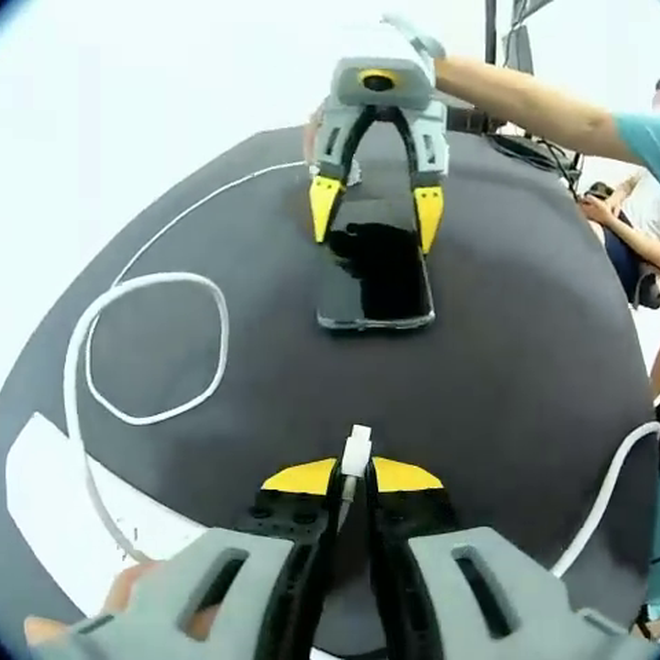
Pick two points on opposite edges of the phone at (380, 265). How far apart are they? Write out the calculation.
Physical span ≈ 7.9 cm
Edges: (321, 265), (425, 265)
Span in pixels = 425 - 321 = 104 px
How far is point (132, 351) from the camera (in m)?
0.191
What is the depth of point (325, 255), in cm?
22.4
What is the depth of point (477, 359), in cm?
16.5
